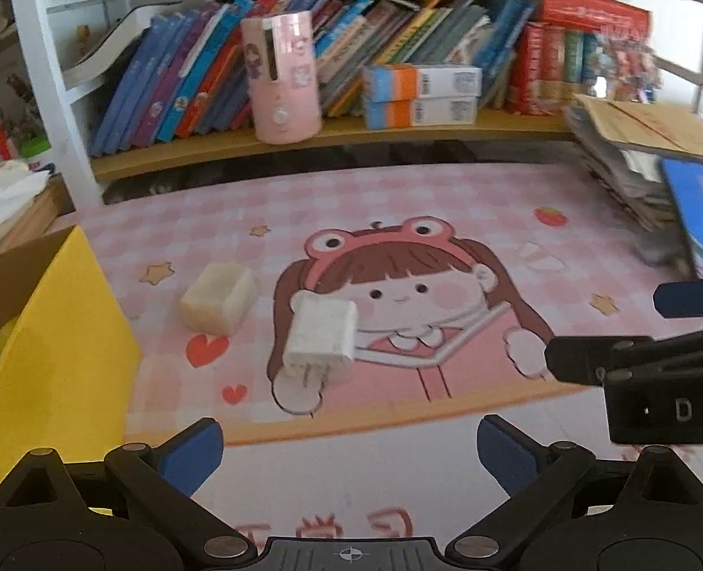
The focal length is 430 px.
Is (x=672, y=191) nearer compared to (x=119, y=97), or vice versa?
(x=672, y=191)

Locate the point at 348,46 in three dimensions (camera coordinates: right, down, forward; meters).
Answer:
(-0.004, -0.326, 0.515)

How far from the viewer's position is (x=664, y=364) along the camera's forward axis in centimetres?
9.1

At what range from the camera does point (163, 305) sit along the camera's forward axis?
34.7cm

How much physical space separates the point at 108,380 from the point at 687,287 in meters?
0.333

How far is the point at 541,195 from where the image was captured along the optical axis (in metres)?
0.462

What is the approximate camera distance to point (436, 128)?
530mm

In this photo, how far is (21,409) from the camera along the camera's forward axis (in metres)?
0.148

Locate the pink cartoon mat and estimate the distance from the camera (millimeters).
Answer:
[467, 198], 459 millimeters

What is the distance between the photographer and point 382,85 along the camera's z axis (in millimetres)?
486

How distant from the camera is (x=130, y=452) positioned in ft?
0.286

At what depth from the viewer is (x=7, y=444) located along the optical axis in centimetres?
13.1

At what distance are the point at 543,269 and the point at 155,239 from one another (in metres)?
0.397

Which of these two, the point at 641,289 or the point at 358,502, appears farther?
the point at 641,289

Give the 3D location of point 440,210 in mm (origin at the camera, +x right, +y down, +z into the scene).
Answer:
(93, -79, 440)

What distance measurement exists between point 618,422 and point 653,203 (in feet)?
1.326

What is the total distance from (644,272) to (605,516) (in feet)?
1.252

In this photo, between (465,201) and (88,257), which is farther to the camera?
(465,201)

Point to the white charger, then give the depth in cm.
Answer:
(320, 341), 26.9 cm
